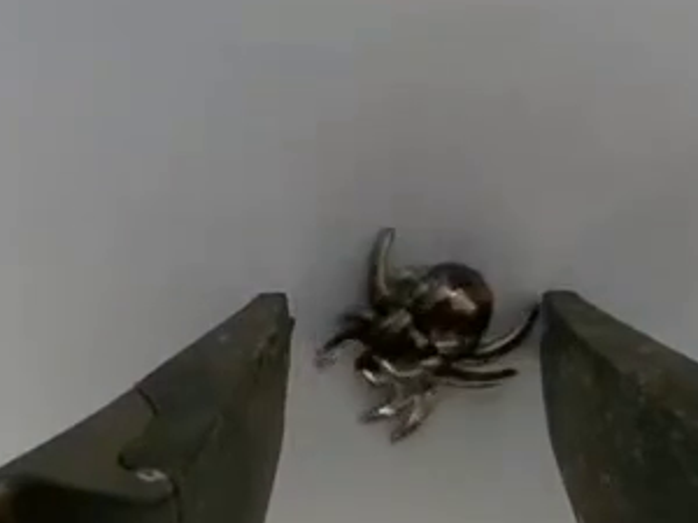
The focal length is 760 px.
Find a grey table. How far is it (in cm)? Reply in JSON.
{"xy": [38, 131], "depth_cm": 11.5}
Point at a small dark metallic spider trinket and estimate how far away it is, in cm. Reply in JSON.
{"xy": [415, 328], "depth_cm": 11.0}
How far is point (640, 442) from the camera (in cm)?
7.5
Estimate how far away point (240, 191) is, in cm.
11.2
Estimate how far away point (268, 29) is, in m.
0.109
